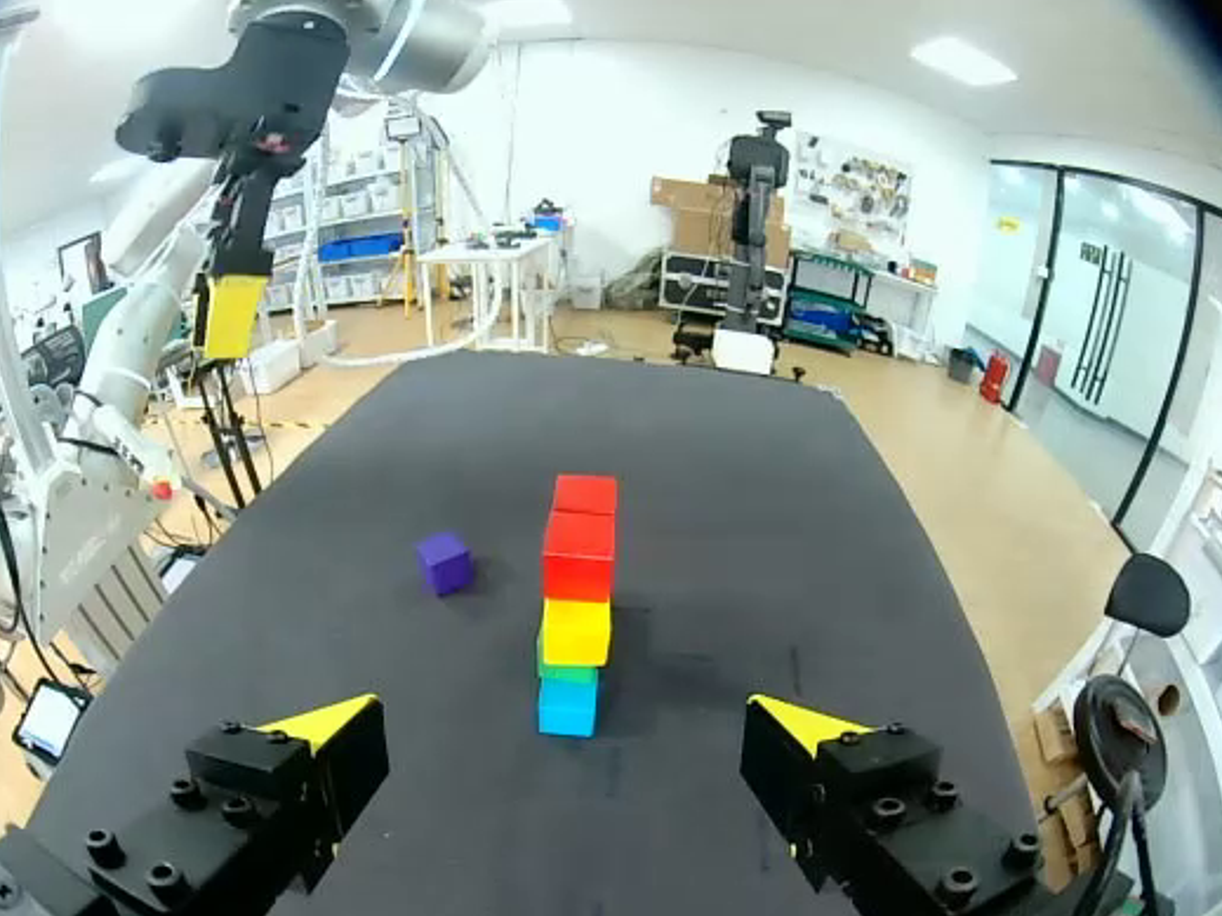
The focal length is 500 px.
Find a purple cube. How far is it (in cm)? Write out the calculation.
Position in the image: (441, 563)
Endpoints: (437, 536), (455, 592)
Size in pixels = sqrt((455 - 437)^2 + (592 - 536)^2) = 59 px
Actual size ≈ 4.2 cm
Depth = focal length * actual size / size in pixels = 500 * 4.2 / 59 = 35.6 cm
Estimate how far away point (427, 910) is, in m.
0.18
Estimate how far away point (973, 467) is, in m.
2.04
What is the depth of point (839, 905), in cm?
17.6
